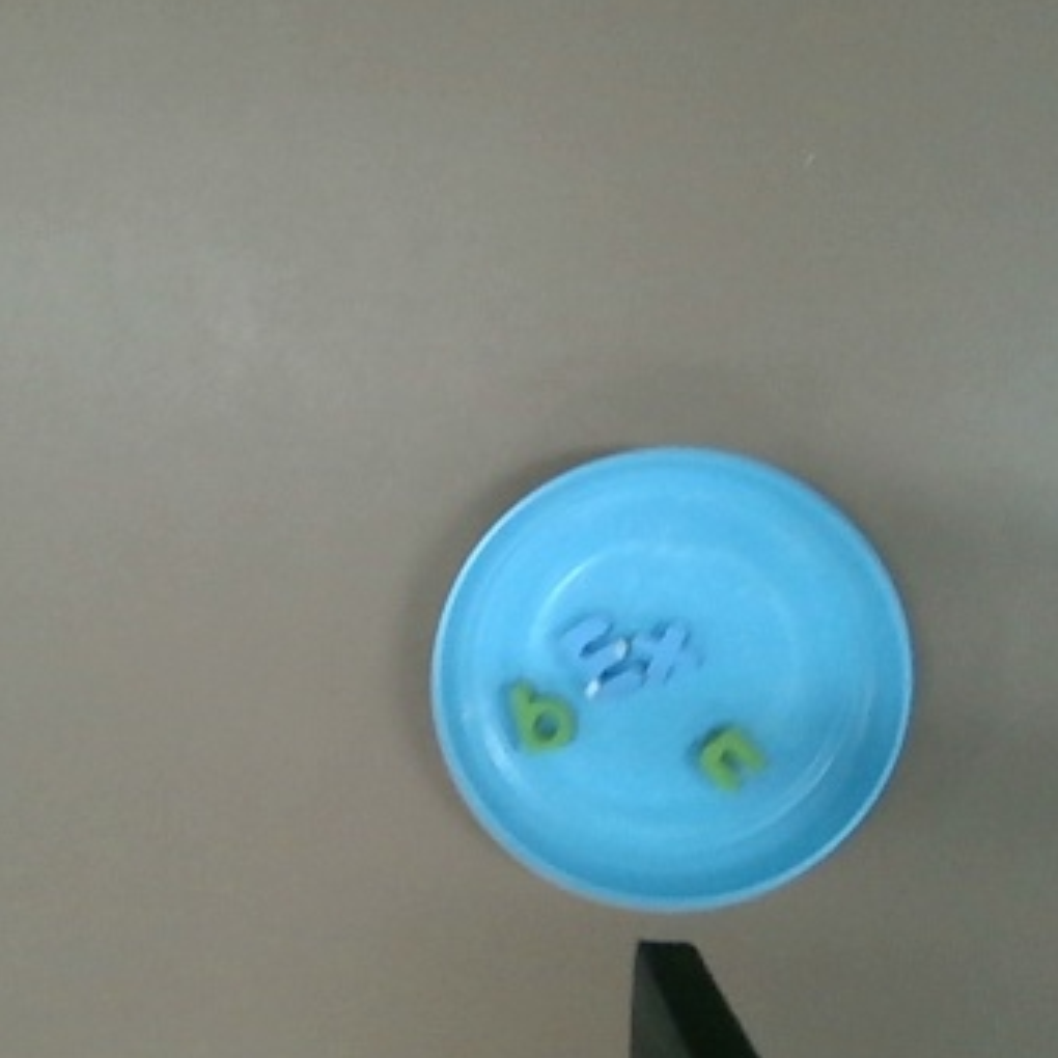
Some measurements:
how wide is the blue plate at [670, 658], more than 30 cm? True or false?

false

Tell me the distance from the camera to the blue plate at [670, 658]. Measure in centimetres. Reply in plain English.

From where the picture was taken, the blue plate at [670, 658] is about 53 cm away.

